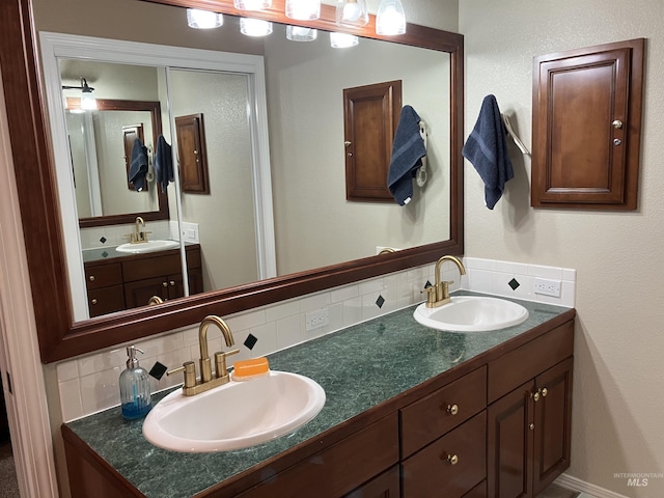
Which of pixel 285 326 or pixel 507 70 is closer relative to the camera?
pixel 285 326

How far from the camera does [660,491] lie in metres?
2.29

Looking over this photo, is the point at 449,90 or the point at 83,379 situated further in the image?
the point at 449,90

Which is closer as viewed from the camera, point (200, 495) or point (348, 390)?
point (200, 495)

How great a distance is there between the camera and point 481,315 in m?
2.55

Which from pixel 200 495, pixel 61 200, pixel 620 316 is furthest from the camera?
pixel 620 316

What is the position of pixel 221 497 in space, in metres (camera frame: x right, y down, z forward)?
(-0.24, 0.53, 1.19)

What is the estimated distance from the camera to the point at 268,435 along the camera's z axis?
1.35m

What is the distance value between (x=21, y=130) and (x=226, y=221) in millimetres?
748

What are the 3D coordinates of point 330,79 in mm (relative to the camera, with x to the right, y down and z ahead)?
(-6, -686, 2234)

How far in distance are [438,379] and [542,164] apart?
119cm

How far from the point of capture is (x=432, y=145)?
2.60 meters

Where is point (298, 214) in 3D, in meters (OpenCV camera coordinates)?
(-0.13, -0.14, 2.18)

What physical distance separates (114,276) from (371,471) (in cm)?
93

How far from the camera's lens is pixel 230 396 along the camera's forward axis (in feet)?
5.40

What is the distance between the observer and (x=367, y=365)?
1825 mm

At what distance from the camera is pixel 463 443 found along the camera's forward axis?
189 centimetres

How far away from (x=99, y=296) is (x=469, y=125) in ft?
6.08

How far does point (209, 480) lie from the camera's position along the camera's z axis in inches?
47.3

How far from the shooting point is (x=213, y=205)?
1.91 metres

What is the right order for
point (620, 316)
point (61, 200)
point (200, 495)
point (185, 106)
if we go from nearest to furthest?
point (200, 495)
point (61, 200)
point (185, 106)
point (620, 316)

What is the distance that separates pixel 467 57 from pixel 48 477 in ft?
7.73

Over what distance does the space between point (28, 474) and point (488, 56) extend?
7.83ft
